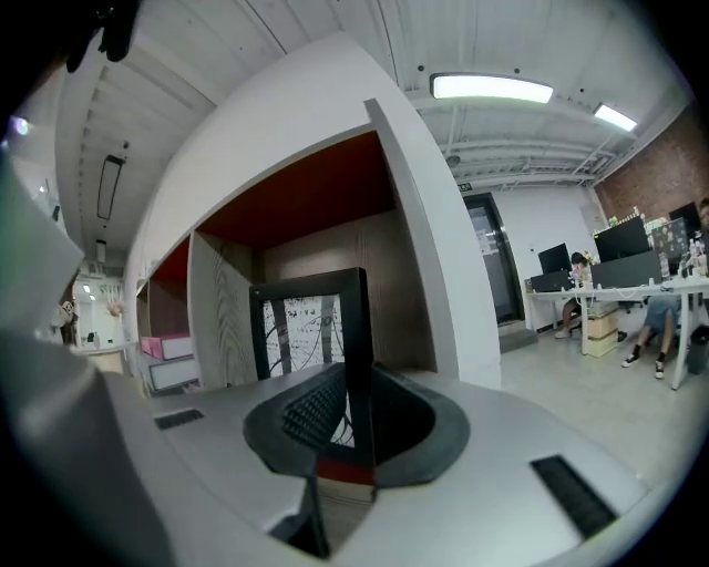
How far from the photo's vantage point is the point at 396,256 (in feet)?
0.713

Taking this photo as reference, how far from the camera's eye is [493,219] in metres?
2.513

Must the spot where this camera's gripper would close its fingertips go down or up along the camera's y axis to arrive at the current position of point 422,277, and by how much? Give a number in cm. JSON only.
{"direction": "up", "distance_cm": 5.5}

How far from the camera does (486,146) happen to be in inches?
57.98

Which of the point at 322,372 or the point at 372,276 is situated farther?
the point at 372,276

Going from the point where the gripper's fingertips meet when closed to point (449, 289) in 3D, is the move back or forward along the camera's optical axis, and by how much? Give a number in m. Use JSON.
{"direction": "forward", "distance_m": 0.083}

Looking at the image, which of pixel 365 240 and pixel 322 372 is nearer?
pixel 322 372

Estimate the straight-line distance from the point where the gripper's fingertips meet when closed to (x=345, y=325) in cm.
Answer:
2.4

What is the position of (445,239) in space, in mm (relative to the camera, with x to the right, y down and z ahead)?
(113, -53, 196)

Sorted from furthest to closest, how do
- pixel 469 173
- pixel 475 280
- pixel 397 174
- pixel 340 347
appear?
1. pixel 469 173
2. pixel 475 280
3. pixel 340 347
4. pixel 397 174

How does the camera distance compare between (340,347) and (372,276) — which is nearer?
(340,347)

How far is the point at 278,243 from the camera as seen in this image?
0.266 metres

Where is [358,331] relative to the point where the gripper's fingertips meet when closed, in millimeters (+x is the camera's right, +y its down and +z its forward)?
(7, -20, 0)

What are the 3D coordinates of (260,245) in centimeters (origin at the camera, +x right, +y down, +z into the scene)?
(-16.3, -6.1, 25.6)

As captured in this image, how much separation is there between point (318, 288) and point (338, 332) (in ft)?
0.110

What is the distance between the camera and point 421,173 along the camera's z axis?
213mm

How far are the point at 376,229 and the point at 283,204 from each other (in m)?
0.126

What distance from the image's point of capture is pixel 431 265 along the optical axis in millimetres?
81

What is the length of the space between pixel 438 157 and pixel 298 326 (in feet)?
0.963

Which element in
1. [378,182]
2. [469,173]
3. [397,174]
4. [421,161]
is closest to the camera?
[397,174]

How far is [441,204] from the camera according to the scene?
20.2cm

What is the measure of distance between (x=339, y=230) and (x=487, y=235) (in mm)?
3415

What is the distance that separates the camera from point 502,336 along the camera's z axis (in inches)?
86.23

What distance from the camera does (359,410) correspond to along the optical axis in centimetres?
10.6

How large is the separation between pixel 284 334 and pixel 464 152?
105.17 inches

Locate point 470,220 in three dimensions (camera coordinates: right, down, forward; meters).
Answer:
(0.149, -0.080, 0.190)

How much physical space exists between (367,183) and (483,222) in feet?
11.480
